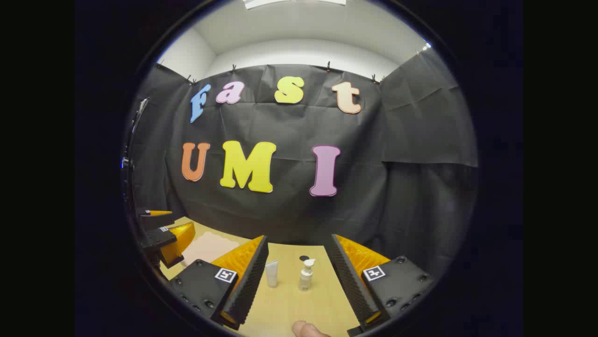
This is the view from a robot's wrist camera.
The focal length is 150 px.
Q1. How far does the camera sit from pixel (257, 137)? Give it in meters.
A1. 0.857 m

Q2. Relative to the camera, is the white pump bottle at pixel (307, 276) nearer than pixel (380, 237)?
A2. yes

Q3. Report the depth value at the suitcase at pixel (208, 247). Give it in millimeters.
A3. 727 mm

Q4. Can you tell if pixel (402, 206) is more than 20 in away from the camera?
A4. yes

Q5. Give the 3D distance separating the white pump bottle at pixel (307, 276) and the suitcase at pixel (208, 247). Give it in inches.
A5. 24.8 in

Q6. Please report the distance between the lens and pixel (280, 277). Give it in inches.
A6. 23.2 in

